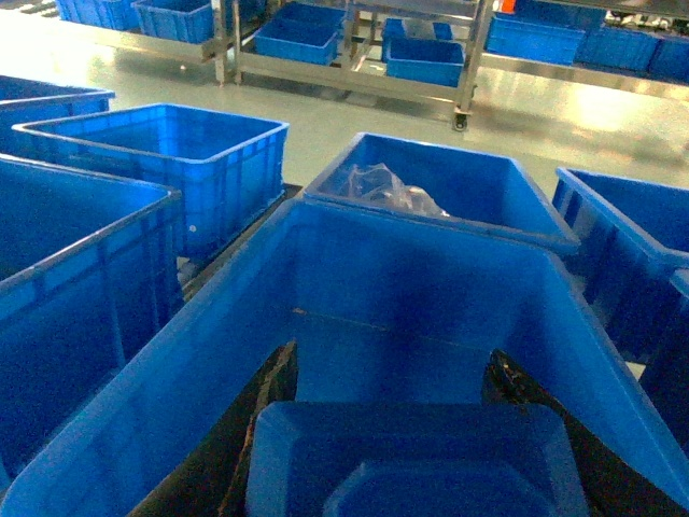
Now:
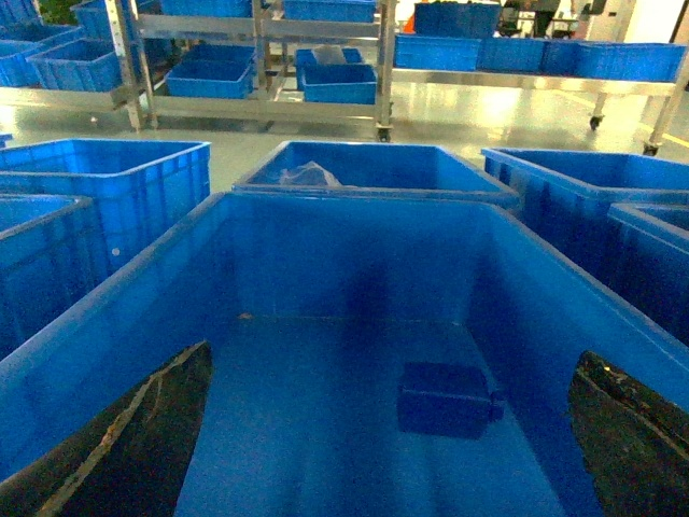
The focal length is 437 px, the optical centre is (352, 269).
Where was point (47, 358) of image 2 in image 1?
[147, 376]
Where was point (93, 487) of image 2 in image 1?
on the gripper
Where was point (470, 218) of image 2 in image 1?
[526, 260]
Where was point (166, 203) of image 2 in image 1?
[241, 184]
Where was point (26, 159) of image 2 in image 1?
[125, 122]
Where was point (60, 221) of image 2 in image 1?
[154, 213]
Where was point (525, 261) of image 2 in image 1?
[568, 324]
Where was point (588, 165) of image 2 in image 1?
[669, 201]
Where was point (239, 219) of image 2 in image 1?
[306, 225]
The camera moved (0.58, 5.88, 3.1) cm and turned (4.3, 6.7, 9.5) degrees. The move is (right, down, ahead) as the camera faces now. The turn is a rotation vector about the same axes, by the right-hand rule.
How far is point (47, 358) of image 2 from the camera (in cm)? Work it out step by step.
Same point in image 1: (147, 376)
Lens distortion: small
Corrected for the turn = (147, 376) rotated by (-4.3, -6.7, -9.5) degrees = (100, 460)
Disparity in y = 460 - 358 = 102 px
Pixels from centre = 460 - 269 = 191 px
Depth = (focal length * move down - pixels from centre * move ahead) / disparity = (437 * 5.88 - 191 * 3.1) / 102 = (2569.56 - 592.1) / 102 = 1977.46 / 102 = 19.4 cm
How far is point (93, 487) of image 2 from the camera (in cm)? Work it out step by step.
Same point in image 1: it moves with the camera, so can't triangulate
Estimated depth: about 6.3 cm
